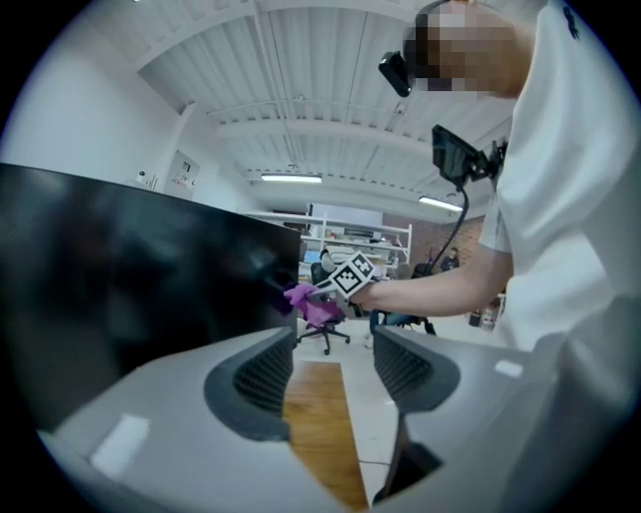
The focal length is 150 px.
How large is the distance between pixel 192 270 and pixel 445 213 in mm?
4798

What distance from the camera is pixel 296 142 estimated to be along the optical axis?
2.04 metres

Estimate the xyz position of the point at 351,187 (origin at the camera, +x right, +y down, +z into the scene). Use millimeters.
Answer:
(564, -1450, 3087)

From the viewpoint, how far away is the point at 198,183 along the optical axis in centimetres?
155.5

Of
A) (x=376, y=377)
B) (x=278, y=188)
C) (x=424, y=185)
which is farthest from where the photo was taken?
(x=278, y=188)

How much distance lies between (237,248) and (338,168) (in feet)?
9.96

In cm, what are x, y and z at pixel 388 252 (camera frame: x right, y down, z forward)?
(131.2, -3.9, 300.9)

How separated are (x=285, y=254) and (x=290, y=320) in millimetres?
173

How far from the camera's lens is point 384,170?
2.55 meters

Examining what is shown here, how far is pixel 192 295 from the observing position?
6.50 inches

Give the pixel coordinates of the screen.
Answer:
(130, 281)

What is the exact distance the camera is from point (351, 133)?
1.54 meters

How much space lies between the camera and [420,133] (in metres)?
1.46

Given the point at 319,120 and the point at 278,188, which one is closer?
the point at 319,120

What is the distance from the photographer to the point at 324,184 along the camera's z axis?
3152 millimetres

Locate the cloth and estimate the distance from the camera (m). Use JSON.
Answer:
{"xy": [310, 307], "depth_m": 0.401}

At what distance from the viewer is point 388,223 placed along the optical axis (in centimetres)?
414.5

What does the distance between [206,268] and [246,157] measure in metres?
3.24

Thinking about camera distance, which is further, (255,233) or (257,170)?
(257,170)
